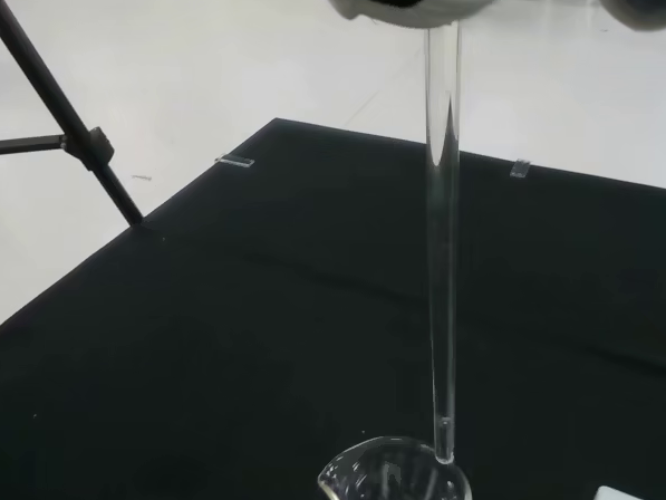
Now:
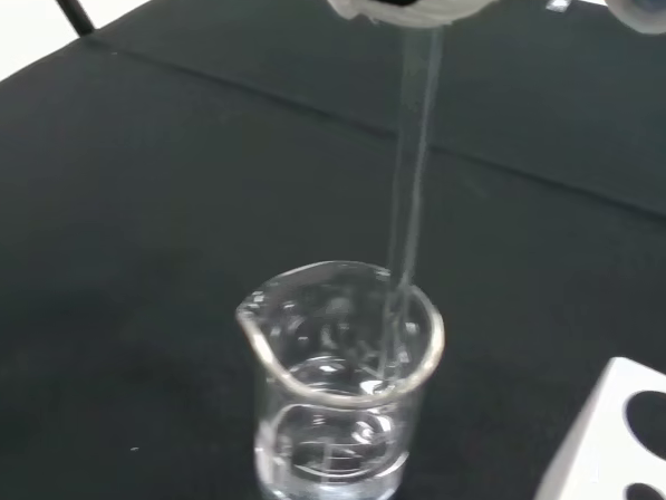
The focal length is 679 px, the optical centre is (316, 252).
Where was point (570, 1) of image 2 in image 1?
[529, 167]
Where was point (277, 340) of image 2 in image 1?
out of view
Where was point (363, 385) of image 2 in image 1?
out of view
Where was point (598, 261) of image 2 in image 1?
[582, 405]
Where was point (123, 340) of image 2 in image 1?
[206, 499]
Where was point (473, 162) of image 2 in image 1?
[470, 321]
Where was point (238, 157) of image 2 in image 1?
[277, 328]
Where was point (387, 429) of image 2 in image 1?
out of view
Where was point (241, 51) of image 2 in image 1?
[267, 230]
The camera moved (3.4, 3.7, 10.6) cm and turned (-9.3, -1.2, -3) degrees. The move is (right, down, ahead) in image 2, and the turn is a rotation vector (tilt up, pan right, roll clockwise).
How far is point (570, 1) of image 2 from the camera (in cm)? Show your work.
In image 1: (529, 167)
Lens distortion: small
Corrected for the turn = (529, 167) rotated by (9.3, 1.2, 3) degrees = (559, 63)
Disparity in y = 63 - 1 = 62 px
Pixels from centre = 63 - 252 = -189 px
Depth = (focal length · move down - pixels from centre · move ahead) / disparity = (679 · 3.7 - (-189) · 10.6) / 62 = (2512.3 - (-2003.4)) / 62 = 4515.7 / 62 = 72.8 cm
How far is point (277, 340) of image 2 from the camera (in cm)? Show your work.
In image 1: out of view, so can't triangulate
Estimated depth ≈ 27.0 cm
